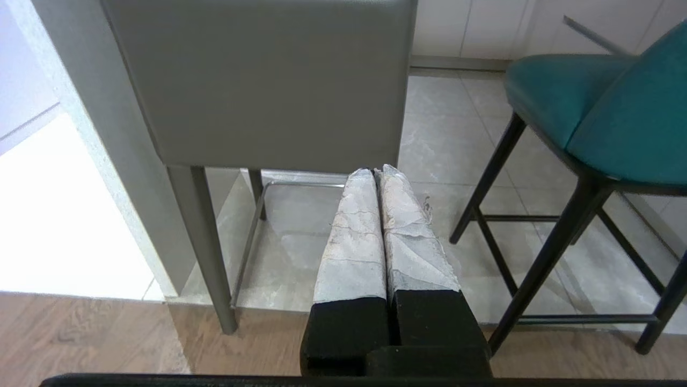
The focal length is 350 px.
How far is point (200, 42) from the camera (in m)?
0.420
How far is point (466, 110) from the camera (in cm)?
192.1
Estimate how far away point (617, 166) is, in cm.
53.1
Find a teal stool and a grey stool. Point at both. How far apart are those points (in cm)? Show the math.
Teal stool: at (599, 104), depth ~ 51.6 cm
Grey stool: at (268, 77), depth ~ 44.3 cm
Gap in the image plane ~ 47.7 cm
Depth gap = 51.6 - 44.3 = 7.3 cm
Total distance = sqrt(gap in the image plane**2 + depth gap**2) = sqrt(47.7**2 + 7.3**2) = 48.3 cm
